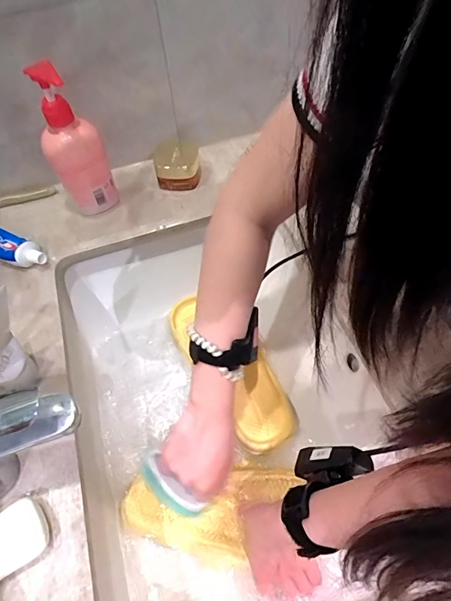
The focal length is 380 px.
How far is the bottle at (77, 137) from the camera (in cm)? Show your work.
Edge pixels: (31, 65), (106, 212)
Physical size ≈ 20.1 cm
Size in the image = √((106 − 31)² + (212 − 65)²) = 165 px
Distance from the camera = focal length × physical size ÷ size in the image = 380 × 20.1 ÷ 165 = 46.3 cm
